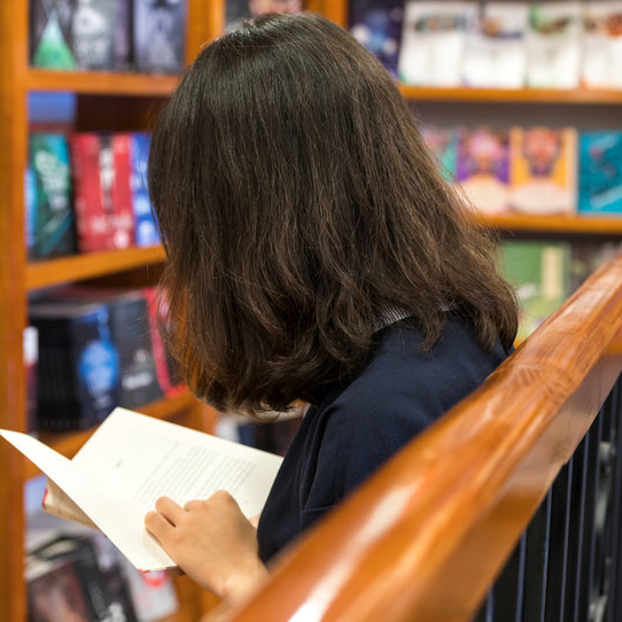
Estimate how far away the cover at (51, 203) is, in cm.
295.5
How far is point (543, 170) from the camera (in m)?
4.468
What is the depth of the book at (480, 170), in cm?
452.2
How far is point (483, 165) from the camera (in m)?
4.507
